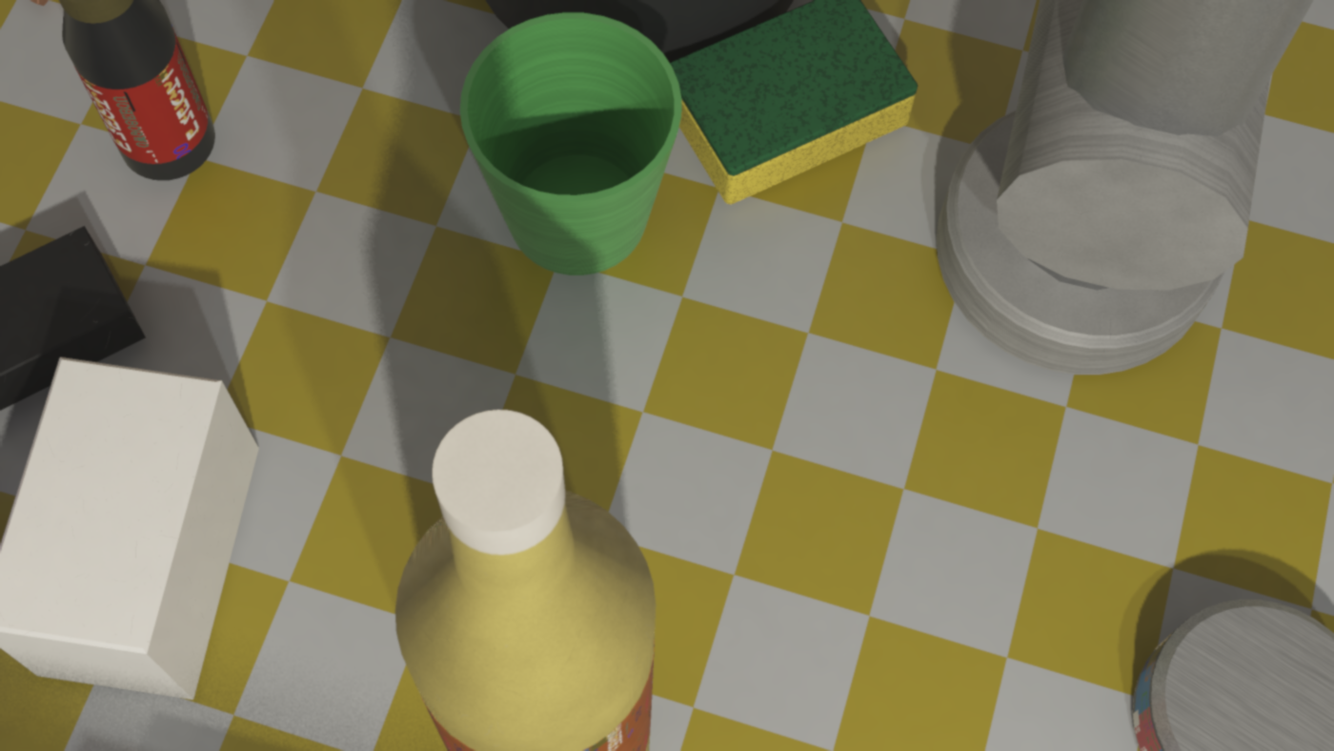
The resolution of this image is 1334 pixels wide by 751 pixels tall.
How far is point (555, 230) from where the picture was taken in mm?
702

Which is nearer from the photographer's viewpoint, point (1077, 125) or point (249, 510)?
point (1077, 125)

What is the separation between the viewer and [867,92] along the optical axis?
0.759 m

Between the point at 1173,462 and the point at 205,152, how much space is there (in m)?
0.442

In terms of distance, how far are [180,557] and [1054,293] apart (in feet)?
1.193

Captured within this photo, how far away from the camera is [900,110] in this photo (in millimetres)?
771

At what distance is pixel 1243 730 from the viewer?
64.7cm

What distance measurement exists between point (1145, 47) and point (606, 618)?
267 mm

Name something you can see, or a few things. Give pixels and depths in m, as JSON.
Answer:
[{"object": "cup", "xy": [573, 135], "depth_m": 0.765}, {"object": "sponge", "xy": [791, 95], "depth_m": 0.758}]

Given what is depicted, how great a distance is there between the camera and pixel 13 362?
0.706 meters

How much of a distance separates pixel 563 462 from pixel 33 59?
1.037ft

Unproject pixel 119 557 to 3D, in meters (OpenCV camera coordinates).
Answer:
(-0.198, 0.066, 0.625)

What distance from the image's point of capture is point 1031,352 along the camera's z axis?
0.730 meters

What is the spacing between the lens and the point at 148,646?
61.4 cm

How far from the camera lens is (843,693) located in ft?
2.247

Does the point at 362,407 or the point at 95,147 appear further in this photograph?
the point at 95,147

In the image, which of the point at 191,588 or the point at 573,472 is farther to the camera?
the point at 573,472

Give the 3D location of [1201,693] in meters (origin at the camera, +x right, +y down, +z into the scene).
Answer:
(0.201, 0.120, 0.652)
